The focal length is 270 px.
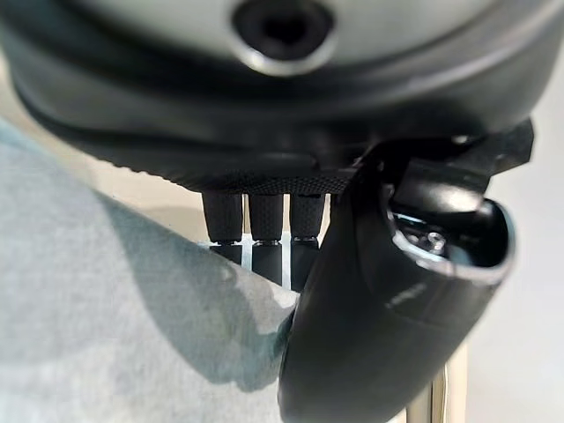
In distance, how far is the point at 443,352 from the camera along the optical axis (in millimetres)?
69

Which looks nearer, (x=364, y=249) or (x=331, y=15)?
(x=331, y=15)

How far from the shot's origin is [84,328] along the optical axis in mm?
66

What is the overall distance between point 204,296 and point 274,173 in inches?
1.91

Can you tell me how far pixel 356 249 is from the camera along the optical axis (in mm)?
70

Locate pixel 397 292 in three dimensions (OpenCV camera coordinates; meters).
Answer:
(0.025, 0.017, 0.065)

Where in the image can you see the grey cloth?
(106,308)

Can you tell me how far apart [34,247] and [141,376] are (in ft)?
0.136

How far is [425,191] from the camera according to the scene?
64 millimetres

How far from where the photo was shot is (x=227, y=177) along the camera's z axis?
0.243 ft

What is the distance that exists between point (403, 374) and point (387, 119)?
6.4cm

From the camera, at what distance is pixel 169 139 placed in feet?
0.202

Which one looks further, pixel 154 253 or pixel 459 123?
pixel 154 253

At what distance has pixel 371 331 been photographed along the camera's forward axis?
0.067 m

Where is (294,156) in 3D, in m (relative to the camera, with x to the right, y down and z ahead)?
(0.000, -0.015, 0.060)

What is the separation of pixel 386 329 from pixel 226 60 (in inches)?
2.71

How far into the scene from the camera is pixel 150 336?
0.075 meters
